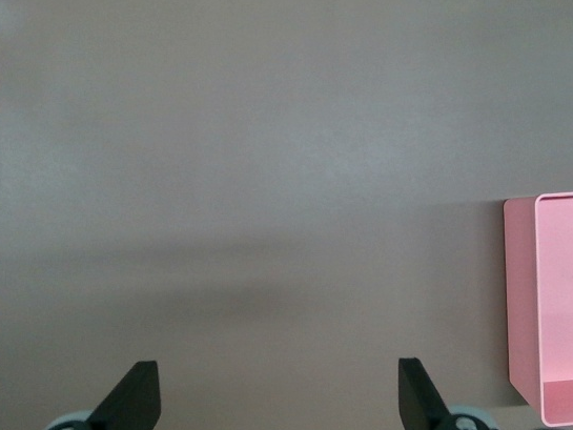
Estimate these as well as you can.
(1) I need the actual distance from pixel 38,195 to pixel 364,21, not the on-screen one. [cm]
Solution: 55.8 cm
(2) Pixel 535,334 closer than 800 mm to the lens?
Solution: yes
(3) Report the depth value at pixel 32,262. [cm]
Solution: 63.7 cm
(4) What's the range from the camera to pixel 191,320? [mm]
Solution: 637 mm
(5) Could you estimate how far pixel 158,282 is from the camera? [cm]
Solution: 63.5 cm
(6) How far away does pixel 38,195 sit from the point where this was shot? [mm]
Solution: 631 mm
